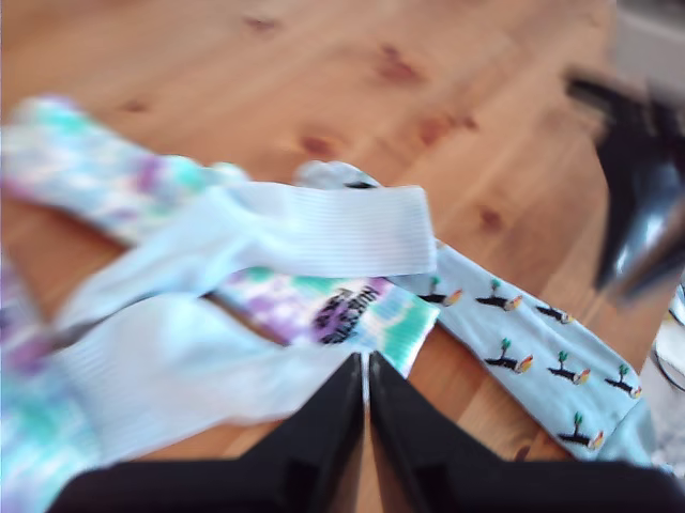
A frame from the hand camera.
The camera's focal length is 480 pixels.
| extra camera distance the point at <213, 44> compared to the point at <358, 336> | 12.5 cm |
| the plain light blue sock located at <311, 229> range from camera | 33.2 cm |
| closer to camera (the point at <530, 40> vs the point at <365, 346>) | the point at <365, 346> |
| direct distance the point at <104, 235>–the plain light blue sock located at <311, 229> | 13.2 cm |
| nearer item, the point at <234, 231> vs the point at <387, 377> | the point at <387, 377> |
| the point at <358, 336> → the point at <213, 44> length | 29.2 cm |
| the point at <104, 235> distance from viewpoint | 31.0 cm |
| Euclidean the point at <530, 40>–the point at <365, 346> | 42.0 cm |
